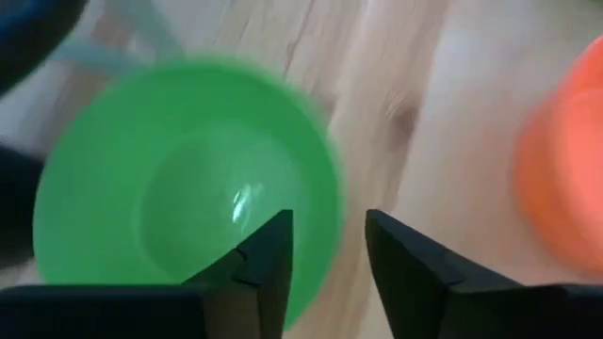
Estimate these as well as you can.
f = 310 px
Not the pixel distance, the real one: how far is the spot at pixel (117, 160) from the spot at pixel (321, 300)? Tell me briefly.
Looks like 4.8 in.
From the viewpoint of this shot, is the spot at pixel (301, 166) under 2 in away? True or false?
false
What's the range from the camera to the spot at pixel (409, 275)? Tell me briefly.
About 2.9 in.
